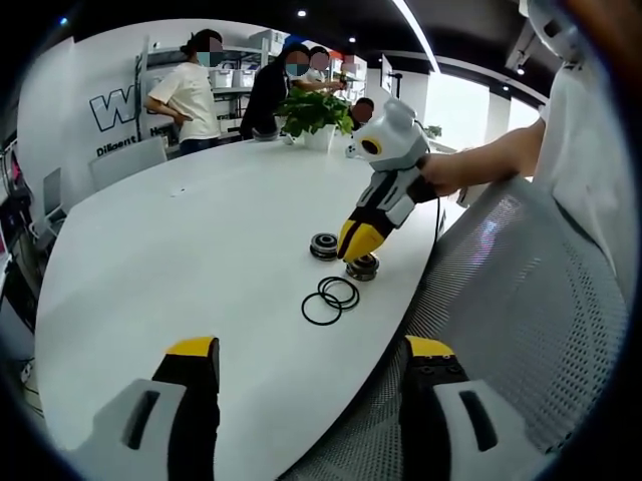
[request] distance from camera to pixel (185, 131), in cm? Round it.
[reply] It's 103 cm away.
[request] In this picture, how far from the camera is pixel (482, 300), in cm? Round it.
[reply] About 18 cm from the camera.
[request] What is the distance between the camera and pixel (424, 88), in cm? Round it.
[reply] It's about 376 cm away.
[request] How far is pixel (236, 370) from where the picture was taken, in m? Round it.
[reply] Looks like 0.16 m.
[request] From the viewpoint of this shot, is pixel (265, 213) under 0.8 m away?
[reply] yes
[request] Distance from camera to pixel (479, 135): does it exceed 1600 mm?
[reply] yes
